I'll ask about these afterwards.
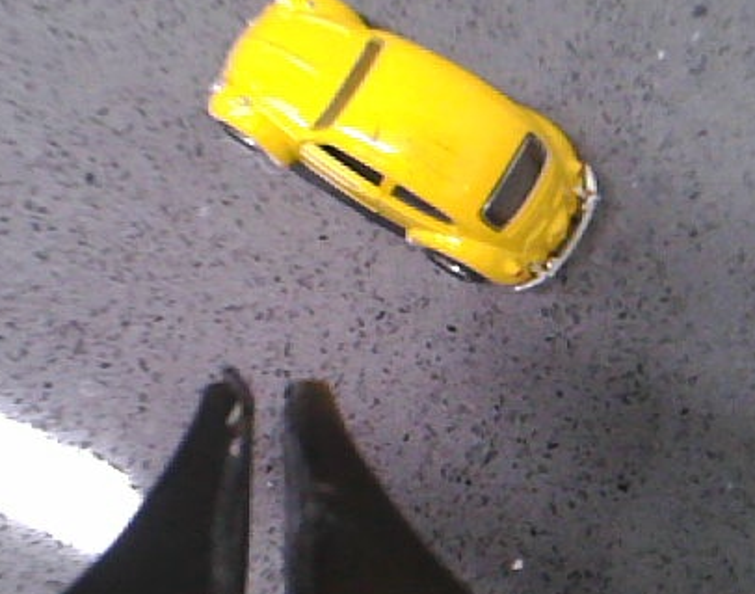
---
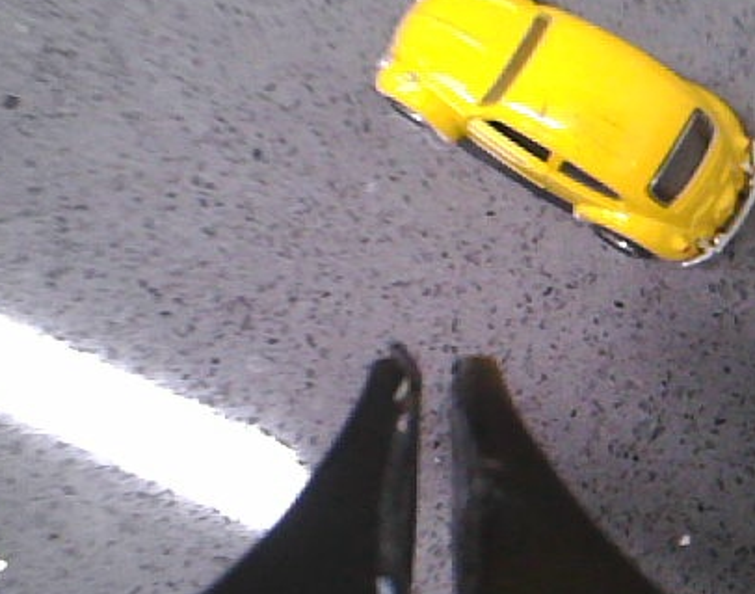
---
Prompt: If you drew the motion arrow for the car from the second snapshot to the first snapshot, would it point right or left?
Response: Left

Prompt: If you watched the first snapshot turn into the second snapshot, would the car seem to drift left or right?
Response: Right

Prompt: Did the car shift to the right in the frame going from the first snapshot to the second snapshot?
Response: Yes

